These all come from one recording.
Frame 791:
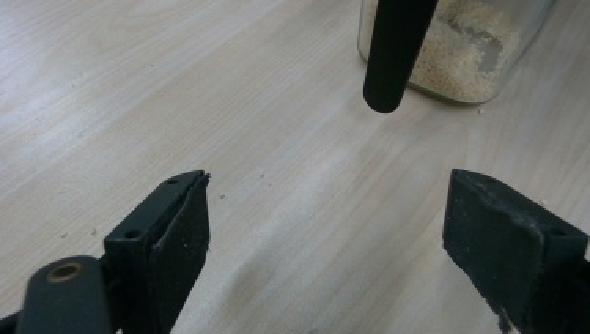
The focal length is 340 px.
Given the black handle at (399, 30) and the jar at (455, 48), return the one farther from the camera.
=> The jar.
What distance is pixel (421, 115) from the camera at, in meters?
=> Approximately 0.158 meters.
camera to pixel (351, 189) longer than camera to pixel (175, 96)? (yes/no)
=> No.
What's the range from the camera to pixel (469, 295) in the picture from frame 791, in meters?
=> Approximately 0.116 meters.
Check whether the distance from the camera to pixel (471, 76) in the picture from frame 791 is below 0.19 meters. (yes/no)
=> Yes.
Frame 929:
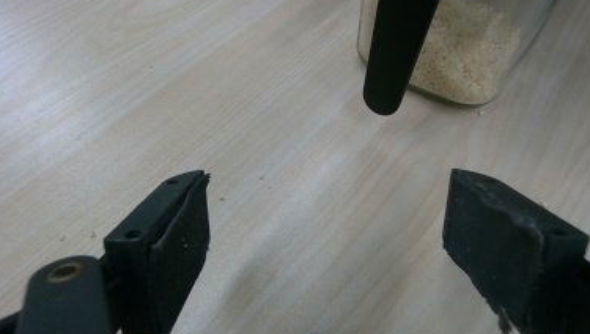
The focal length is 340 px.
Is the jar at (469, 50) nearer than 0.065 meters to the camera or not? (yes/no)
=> No.
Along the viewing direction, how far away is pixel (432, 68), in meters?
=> Approximately 0.152 meters.
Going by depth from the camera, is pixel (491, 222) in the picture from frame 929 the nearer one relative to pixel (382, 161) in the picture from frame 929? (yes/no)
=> Yes.
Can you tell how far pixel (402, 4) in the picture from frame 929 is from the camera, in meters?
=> Approximately 0.103 meters.
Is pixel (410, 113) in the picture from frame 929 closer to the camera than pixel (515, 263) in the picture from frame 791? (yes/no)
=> No.
